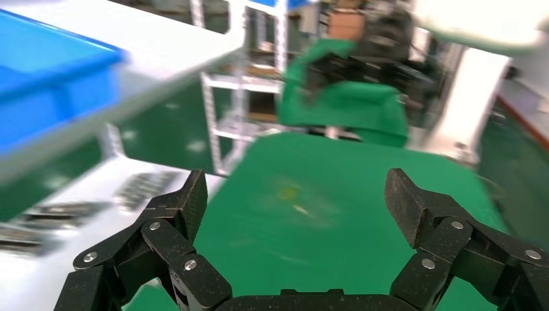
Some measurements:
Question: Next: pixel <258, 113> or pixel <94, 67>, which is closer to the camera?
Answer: Pixel <94, 67>

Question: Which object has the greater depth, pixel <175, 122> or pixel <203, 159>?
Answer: Pixel <175, 122>

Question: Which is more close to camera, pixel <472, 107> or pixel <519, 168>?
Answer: Pixel <472, 107>

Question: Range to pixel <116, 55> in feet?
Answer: 1.0 ft

